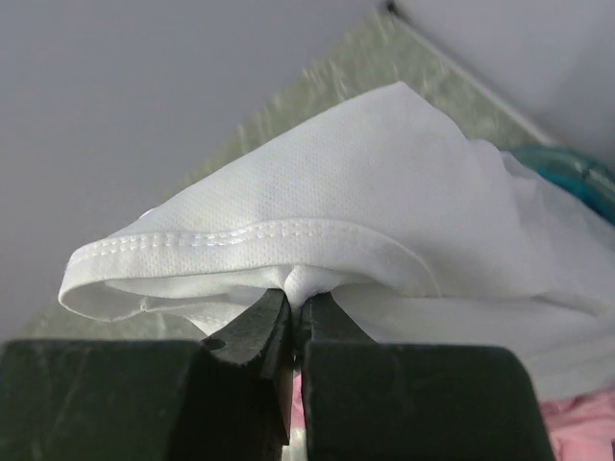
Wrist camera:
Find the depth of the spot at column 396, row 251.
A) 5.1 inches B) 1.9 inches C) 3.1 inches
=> A
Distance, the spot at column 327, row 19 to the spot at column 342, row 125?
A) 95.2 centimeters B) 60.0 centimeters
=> B
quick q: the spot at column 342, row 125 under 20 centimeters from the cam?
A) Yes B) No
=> A
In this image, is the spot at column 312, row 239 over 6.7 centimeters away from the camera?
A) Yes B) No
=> A
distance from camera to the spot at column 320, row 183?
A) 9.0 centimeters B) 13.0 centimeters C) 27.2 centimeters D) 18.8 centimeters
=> B
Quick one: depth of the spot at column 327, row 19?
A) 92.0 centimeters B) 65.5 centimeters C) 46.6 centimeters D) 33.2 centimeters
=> B
